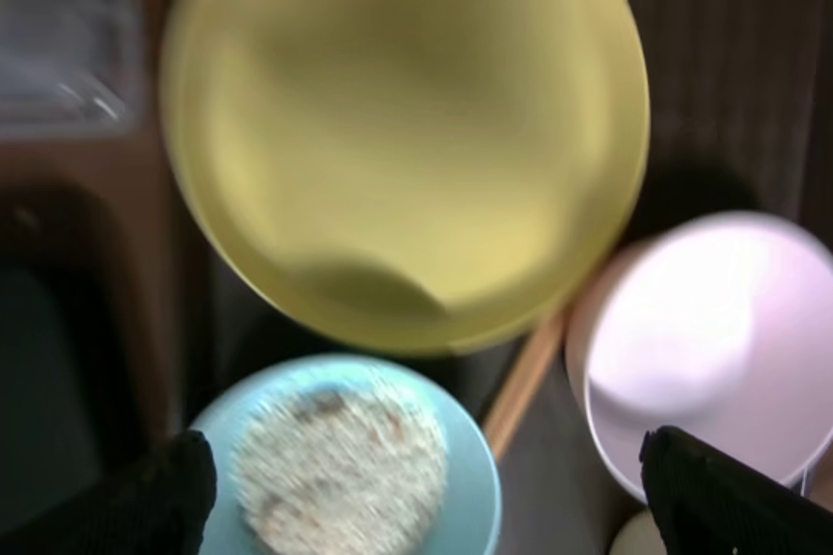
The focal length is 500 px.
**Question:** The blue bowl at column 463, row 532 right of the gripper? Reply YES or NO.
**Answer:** YES

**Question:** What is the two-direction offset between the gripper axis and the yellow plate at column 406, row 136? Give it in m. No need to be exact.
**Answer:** 0.01 left and 0.03 up

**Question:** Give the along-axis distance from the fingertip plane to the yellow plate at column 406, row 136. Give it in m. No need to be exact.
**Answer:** 0.14

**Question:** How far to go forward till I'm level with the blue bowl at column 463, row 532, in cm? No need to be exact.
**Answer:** 6

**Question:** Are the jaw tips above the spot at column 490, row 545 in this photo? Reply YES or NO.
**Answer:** YES

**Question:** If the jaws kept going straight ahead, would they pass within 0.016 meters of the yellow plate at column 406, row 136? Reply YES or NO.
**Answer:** NO

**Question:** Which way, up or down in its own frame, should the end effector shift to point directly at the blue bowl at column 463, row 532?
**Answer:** down

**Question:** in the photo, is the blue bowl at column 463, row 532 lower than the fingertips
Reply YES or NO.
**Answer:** YES

